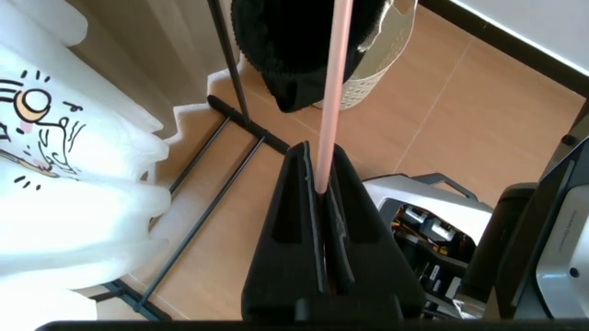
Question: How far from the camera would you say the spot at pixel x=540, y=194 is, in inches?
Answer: 12.3 inches

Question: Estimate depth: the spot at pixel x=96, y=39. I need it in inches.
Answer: 25.6 inches

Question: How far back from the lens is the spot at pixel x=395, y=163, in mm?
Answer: 1205 millimetres

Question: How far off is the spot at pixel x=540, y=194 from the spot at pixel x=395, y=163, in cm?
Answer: 90.4 centimetres

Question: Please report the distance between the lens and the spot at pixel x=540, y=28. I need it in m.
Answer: 1.180 metres

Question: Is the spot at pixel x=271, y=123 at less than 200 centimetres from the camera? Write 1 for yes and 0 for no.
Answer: 1

